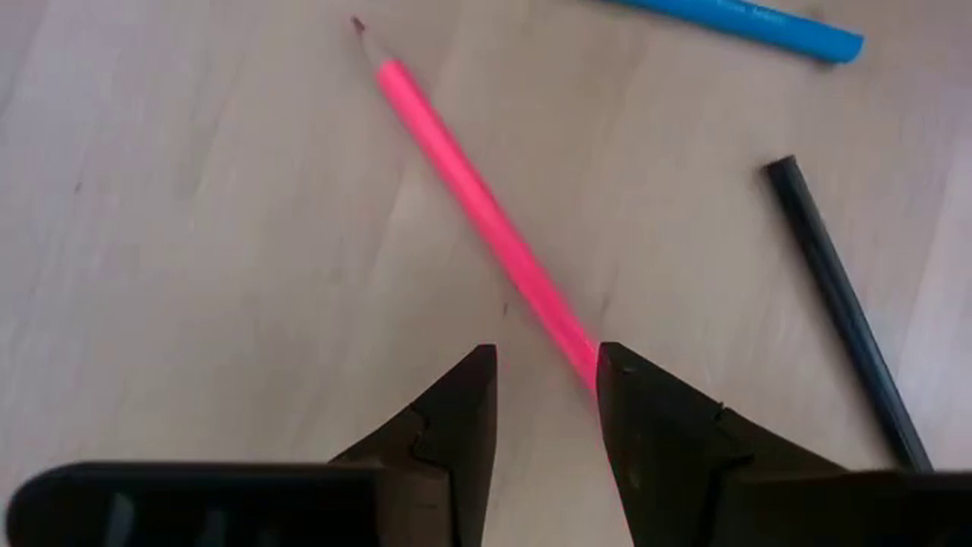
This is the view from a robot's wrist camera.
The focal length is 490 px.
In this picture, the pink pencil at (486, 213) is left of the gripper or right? I'm going with left.
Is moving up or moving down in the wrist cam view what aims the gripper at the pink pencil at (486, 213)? The answer is up.
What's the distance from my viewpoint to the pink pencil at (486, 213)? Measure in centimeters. 11.8 cm.
